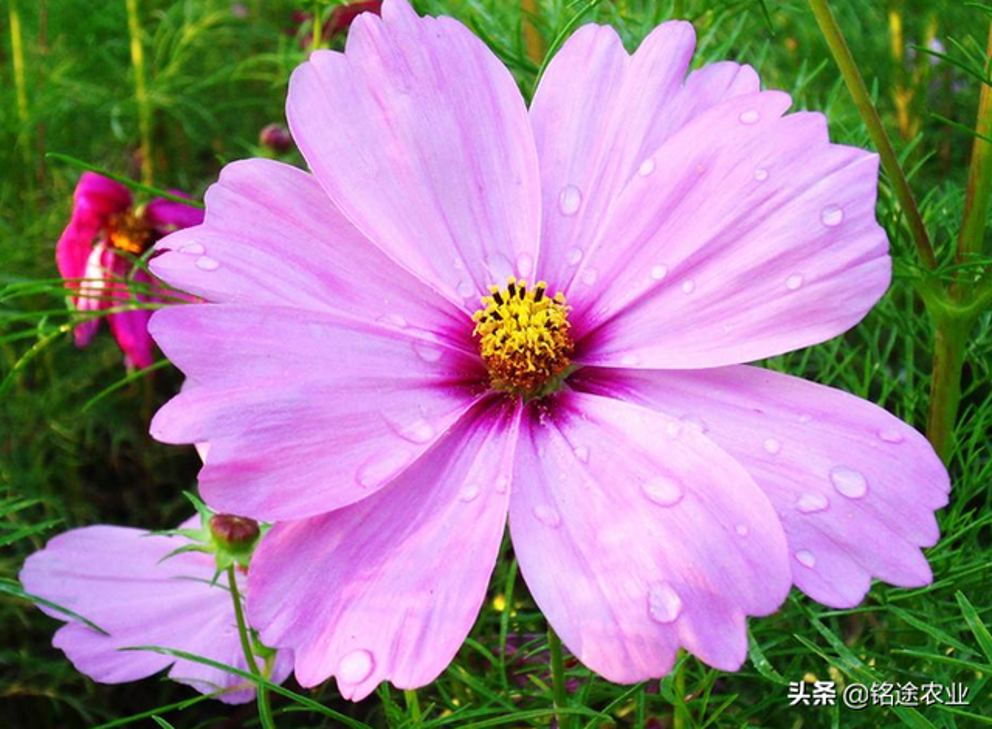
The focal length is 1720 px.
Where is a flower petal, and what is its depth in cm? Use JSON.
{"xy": [814, 469], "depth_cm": 15.9}
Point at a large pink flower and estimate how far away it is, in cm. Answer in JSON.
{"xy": [141, 608], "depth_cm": 20.4}
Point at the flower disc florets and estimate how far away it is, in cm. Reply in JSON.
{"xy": [524, 338], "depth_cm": 17.2}
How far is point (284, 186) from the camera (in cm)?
17.3
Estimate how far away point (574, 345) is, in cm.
17.8
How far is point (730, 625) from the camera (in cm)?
15.0
